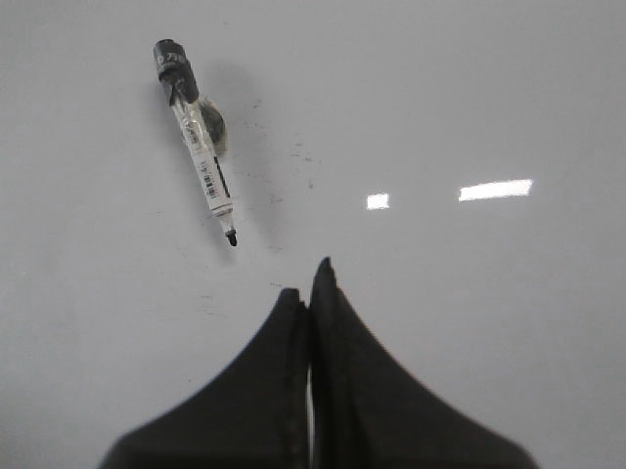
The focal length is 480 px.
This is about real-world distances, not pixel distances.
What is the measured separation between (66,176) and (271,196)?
14.4 centimetres

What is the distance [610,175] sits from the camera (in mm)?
317

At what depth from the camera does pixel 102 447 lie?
1.070ft

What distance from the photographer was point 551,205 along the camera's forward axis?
12.51 inches

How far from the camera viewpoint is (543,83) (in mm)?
322

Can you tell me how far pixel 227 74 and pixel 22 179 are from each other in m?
0.160

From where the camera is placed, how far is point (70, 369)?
1.082 feet

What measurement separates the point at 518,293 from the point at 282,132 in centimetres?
19.0

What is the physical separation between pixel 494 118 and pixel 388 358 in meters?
0.278

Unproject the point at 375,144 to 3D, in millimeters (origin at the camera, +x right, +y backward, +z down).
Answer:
(42, -326, -47)

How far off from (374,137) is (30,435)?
12.25 inches

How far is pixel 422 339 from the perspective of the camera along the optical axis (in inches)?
12.50

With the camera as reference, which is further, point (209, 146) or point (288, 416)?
point (209, 146)

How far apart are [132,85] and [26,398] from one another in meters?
0.227

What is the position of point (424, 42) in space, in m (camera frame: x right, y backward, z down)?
(0.075, -0.327, -0.116)

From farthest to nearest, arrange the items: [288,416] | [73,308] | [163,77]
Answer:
[73,308]
[163,77]
[288,416]

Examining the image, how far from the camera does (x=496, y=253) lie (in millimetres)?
318

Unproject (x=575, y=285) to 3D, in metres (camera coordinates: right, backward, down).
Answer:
(0.170, -0.313, 0.047)

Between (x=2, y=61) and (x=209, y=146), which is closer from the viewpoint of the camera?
(x=209, y=146)

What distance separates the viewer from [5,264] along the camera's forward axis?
33.4cm

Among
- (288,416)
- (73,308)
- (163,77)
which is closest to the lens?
(288,416)

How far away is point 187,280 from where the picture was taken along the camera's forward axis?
328 mm

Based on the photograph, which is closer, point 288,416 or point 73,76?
point 288,416
